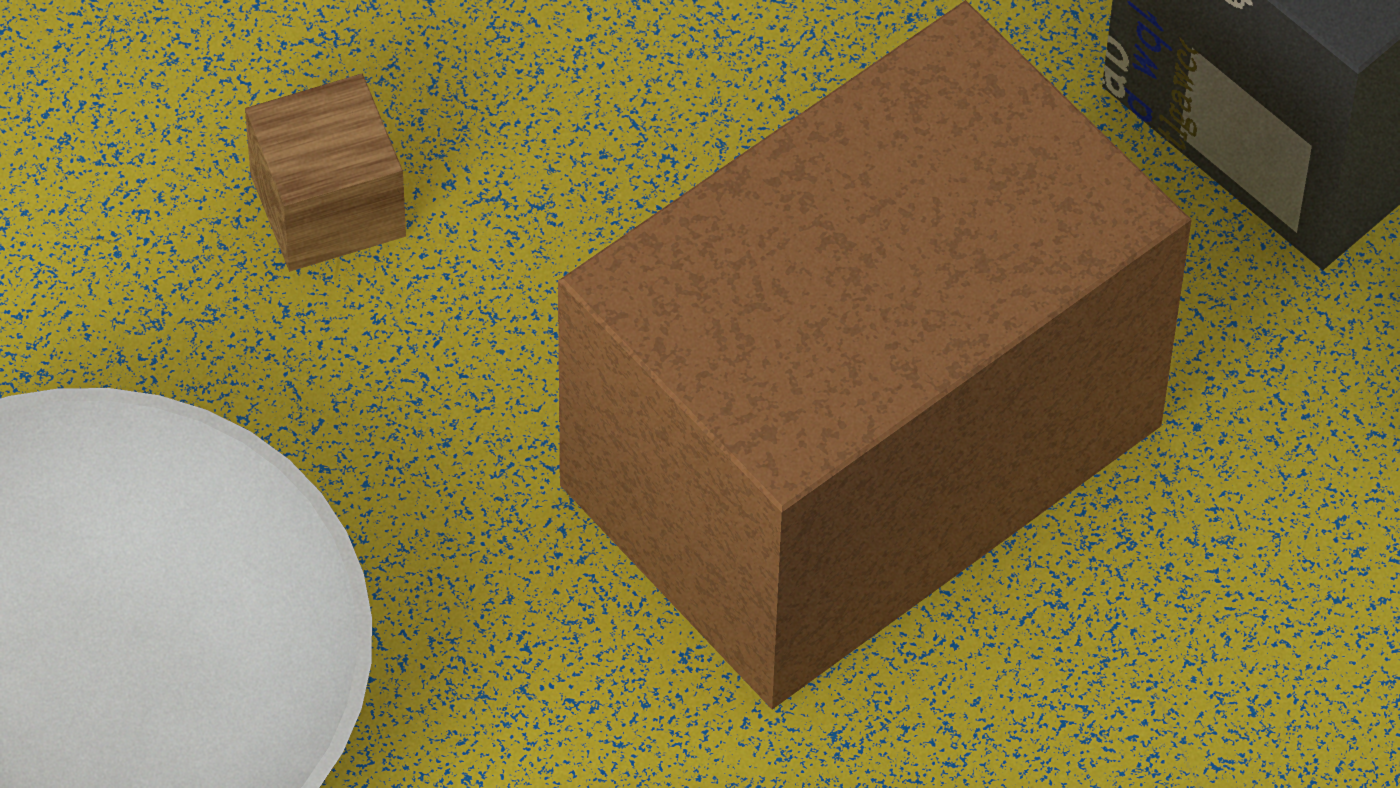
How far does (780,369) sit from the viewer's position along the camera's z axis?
4.097 feet

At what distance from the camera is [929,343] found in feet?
4.109

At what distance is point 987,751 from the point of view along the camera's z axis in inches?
51.08

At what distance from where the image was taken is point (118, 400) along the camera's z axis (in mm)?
1298

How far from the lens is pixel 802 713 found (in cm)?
130.1

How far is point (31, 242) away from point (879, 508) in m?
0.208

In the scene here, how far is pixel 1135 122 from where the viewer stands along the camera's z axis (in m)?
1.378

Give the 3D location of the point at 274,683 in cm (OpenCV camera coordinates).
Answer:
(-8.6, 5.9, 129.4)

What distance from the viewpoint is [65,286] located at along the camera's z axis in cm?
135.2

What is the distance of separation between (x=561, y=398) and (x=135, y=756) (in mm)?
112

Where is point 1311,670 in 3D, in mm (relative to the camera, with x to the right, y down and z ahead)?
(125, 57, 1308)

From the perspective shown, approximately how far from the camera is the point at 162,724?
1.293 meters

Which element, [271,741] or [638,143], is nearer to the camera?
[271,741]

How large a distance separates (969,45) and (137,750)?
0.220m

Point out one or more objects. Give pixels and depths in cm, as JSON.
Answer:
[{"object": "block", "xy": [326, 172], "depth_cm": 133.7}]

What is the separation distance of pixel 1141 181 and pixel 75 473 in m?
0.226
